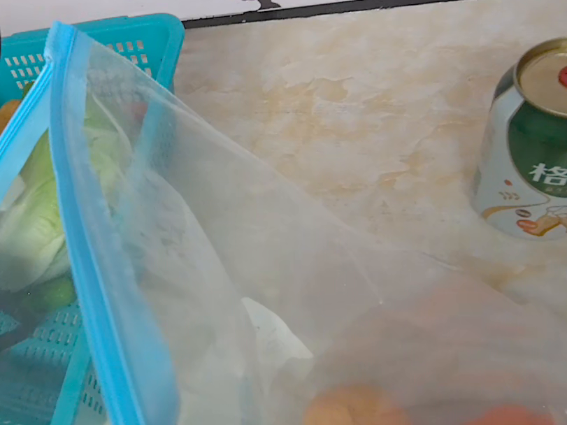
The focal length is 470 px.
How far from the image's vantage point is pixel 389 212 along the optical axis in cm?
39.4

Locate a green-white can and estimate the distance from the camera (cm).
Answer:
[565, 143], 28.9 cm

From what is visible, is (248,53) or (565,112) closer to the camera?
(565,112)

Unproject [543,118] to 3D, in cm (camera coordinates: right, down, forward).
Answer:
(12.5, -4.7, 28.6)

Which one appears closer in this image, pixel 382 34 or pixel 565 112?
pixel 565 112

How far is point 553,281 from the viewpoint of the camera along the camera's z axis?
1.175 feet

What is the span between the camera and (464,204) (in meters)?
0.390

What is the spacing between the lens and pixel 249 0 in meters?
0.556

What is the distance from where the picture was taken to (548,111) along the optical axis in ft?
0.929

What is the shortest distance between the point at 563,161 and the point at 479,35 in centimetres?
21.2

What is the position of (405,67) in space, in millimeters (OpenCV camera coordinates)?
(100, -124, 463)

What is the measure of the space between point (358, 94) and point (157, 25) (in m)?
0.190

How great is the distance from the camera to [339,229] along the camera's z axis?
1.279 ft

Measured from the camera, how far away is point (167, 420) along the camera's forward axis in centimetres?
7.8

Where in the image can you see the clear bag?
[333, 288]

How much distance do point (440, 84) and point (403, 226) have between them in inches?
5.28

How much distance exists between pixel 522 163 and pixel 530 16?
0.733ft

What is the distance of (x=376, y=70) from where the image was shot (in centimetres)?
46.6
